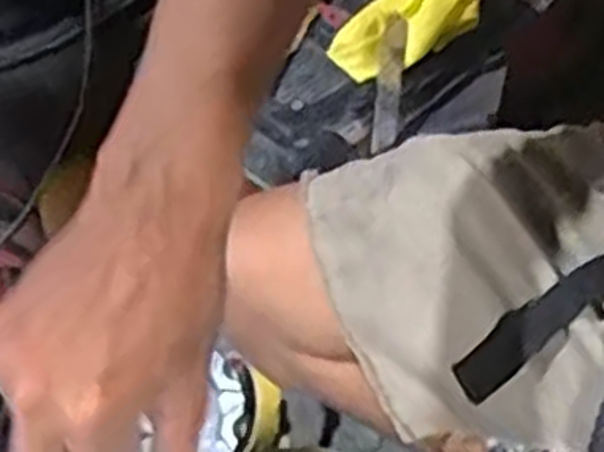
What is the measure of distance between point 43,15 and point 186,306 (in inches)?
30.26

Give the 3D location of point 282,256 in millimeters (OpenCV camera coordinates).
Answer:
(-11, 18, 610)

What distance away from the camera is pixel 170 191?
400 millimetres

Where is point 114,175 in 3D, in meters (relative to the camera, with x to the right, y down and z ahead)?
(-0.073, -0.020, 0.411)

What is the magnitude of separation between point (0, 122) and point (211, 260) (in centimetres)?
71.0

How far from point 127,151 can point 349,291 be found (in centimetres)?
21.1

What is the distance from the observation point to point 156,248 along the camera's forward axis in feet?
1.298

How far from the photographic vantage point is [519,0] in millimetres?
795

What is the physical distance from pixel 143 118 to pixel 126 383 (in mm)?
106

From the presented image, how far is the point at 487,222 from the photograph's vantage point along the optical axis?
53.9 centimetres

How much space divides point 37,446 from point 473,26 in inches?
19.58

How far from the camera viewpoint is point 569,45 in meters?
0.875

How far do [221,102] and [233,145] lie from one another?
1.8 cm

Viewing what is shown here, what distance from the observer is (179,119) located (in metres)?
0.405

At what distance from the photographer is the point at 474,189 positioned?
0.555 meters

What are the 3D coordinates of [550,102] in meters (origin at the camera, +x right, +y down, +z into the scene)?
(0.228, -0.114, 0.888)

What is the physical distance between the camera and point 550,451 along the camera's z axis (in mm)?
517

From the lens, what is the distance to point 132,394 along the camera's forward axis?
38.6cm
